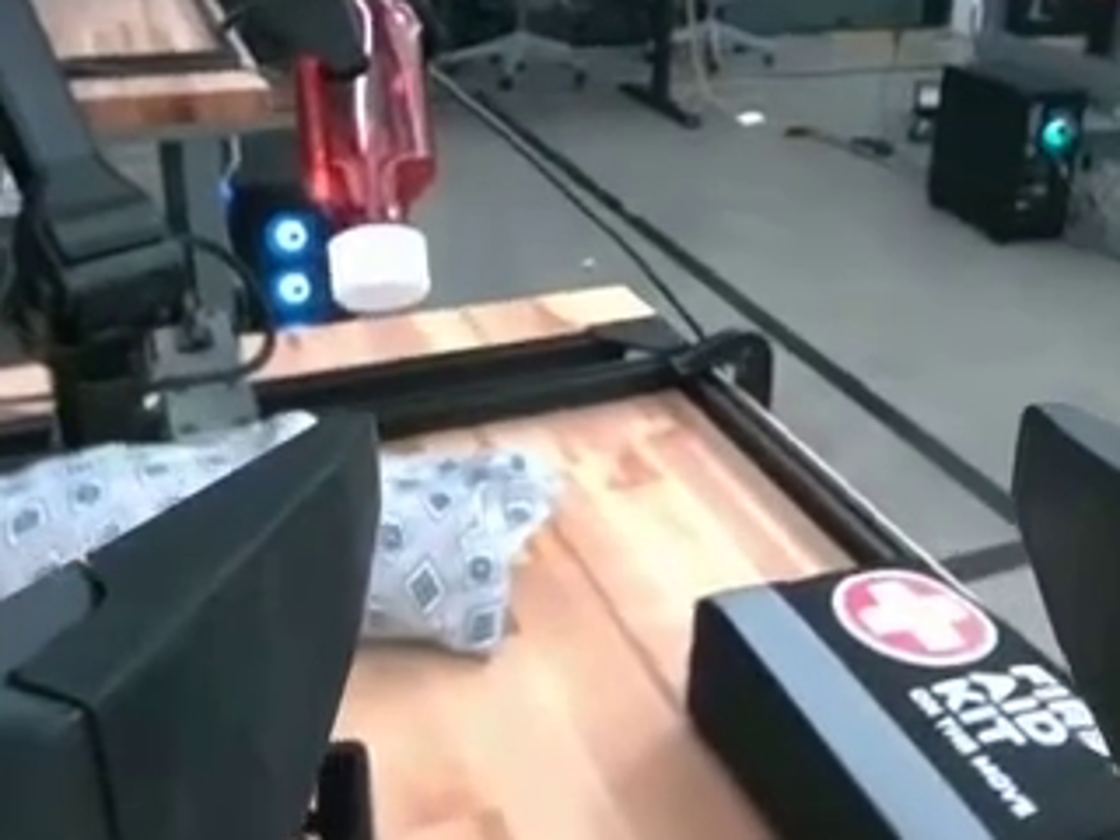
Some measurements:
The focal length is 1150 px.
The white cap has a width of 30mm.
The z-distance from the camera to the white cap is 349mm.
